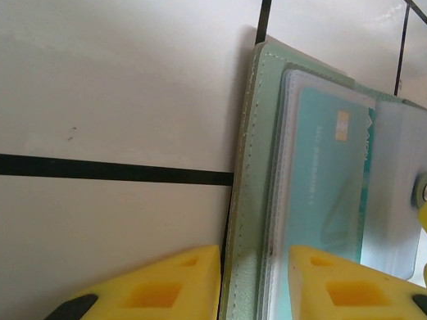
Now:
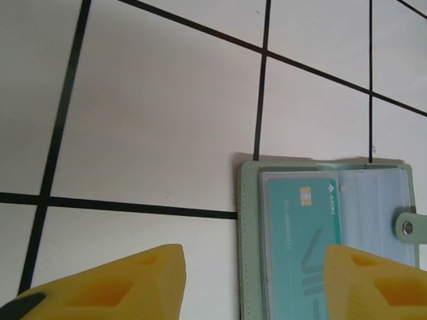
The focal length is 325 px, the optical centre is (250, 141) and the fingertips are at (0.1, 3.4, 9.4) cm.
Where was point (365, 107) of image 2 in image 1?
[400, 22]
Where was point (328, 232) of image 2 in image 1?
[356, 186]
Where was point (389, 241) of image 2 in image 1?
[408, 207]
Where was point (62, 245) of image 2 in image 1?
out of view
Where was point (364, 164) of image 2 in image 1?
[399, 98]
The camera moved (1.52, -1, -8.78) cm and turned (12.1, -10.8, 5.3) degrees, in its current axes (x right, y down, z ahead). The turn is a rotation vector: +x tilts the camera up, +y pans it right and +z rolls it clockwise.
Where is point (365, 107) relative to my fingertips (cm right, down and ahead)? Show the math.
In image 1: (400, 22)
Lens distortion: small
With the camera's turn undone = (400, 22) rotated by (-12.1, 10.8, -5.3) degrees = (461, 70)
Shift in x = 461 - 365 = 96 px
Pixels from centre = 461 - 250 = 211 px
Depth = (focal length * move right - pixels from centre * move ahead) / shift = (325 * 1.52 - 211 * (-8.78)) / 96 = (494 - (-1852.58)) / 96 = 2346.58 / 96 = 24.4 cm
Right of the camera = (x - centre x) * depth / focal length = (365 - 250) * 24.4 / 325 = 8.6 cm
Down from the camera = (y - centre y) * depth / focal length = (107 - 141) * 24.4 / 325 = -2.6 cm
From the fingertips = (right, down, depth) - fingertips = (8.6, -2.6, 24.4) - (0.1, 3.4, 9.4) = (8.5, -6.0, 15.0) cm
If I closed now, would that point be between the fingertips? no
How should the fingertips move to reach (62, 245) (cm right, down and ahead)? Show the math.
In image 1: out of view, so can't triangulate
Estimated depth ~ 13.2 cm
Right of the camera = (x - centre x) * depth / focal length = (62 - 250) * 13.2 / 325 = -7.6 cm
Down from the camera = (y - centre y) * depth / focal length = (245 - 141) * 13.2 / 325 = 4.2 cm
From the fingertips = (right, down, depth) - fingertips = (-7.6, 4.2, 13.2) - (0.1, 3.4, 9.4) = (-7.7, 0.8, 3.8) cm
If I closed now, would that point be between the fingertips? no
